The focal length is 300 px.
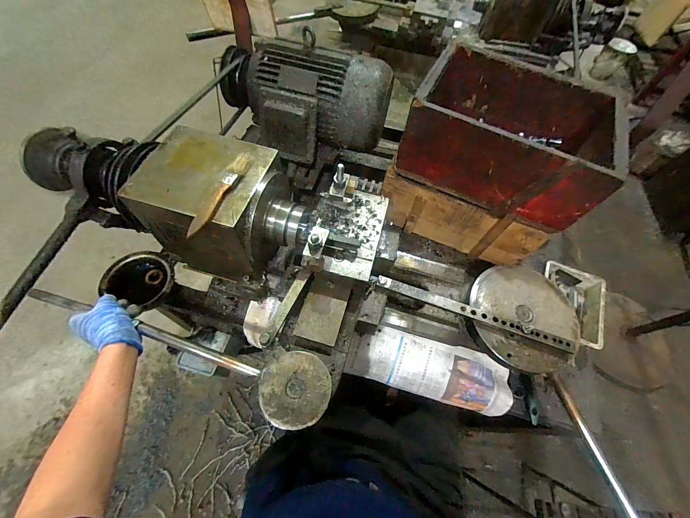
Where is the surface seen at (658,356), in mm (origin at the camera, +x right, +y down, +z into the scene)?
(1482, 461, 1397)

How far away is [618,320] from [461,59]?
1515 millimetres

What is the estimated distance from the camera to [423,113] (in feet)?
1.641

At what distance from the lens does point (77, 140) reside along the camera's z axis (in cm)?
45.7

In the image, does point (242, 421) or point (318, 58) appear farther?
point (242, 421)

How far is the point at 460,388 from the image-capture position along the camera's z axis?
56.5cm

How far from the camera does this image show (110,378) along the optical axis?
38.8 cm

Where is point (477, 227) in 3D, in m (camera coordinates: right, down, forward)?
(0.291, -0.069, 0.648)

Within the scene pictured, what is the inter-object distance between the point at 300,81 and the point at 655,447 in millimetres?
1931

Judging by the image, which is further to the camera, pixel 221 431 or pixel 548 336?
pixel 221 431

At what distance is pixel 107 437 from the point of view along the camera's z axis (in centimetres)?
34.3

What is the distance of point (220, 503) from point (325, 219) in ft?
3.725

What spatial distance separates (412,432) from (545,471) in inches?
41.17

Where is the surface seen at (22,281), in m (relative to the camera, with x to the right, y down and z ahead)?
(-0.462, 0.033, 0.423)

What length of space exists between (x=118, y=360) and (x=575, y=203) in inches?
29.52

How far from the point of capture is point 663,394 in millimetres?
1337

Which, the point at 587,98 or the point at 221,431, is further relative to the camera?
the point at 221,431

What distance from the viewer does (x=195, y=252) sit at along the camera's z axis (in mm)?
501

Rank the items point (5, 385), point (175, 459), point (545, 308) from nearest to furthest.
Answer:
point (545, 308) < point (175, 459) < point (5, 385)

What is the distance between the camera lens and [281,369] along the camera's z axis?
1.393 feet

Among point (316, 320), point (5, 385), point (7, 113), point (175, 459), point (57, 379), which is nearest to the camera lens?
point (316, 320)

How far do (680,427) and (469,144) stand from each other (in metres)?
1.743

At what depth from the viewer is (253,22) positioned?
2.597 ft
